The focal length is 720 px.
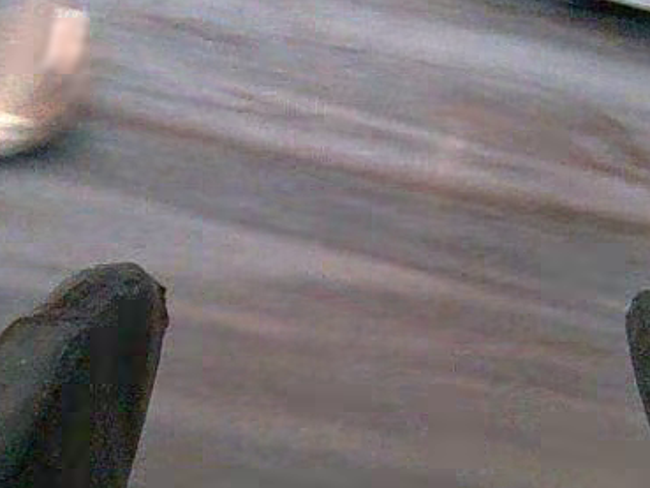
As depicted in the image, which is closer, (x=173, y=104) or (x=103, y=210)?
(x=103, y=210)

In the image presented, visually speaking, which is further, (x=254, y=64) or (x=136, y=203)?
(x=254, y=64)

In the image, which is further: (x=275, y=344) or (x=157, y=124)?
(x=157, y=124)

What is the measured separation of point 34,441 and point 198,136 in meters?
0.185

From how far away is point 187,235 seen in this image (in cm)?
20.4

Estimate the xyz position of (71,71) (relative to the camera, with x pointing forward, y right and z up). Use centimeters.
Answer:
(24.6, -8.9, 6.0)

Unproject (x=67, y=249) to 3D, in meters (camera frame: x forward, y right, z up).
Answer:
(0.192, -0.070, -0.001)

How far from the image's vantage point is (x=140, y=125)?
239mm

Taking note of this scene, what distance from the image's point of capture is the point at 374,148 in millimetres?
253

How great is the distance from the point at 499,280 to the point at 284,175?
76 millimetres

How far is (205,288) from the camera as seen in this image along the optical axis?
7.48 inches

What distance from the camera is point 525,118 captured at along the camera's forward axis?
0.938 ft

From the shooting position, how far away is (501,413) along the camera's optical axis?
6.85 inches

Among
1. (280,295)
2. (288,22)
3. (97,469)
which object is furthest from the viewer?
(288,22)

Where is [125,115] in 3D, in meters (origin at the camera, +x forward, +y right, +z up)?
(0.243, -0.068, 0.044)

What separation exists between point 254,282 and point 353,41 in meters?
0.158

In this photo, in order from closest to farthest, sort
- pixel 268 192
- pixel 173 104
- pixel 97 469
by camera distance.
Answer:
pixel 97 469, pixel 268 192, pixel 173 104

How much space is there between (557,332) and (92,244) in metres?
0.132

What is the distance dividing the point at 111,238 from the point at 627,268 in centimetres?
15.9

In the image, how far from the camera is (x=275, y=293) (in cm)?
19.3

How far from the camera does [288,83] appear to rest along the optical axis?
27.7 centimetres

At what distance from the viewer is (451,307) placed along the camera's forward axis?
0.654 ft
